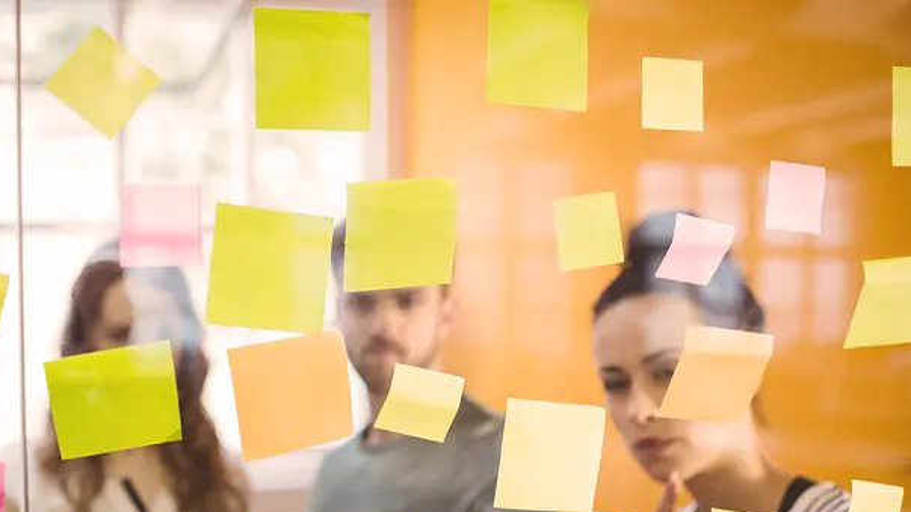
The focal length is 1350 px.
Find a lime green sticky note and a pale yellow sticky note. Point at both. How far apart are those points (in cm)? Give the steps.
Lime green sticky note: pixel (114, 399), depth ≈ 82.6 cm
Pale yellow sticky note: pixel (716, 373), depth ≈ 90.6 cm
Gap across the image ≈ 38.9 cm
Depth gap = 90.6 - 82.6 = 8.0 cm
Straight-line distance = √(gap across the image² + depth gap²) = √(38.9² + 8.0²) = 39.7 cm
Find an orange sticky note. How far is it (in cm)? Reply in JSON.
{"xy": [292, 393], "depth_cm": 84.7}
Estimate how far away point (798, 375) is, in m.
0.925
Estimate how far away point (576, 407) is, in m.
0.885
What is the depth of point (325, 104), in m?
0.845
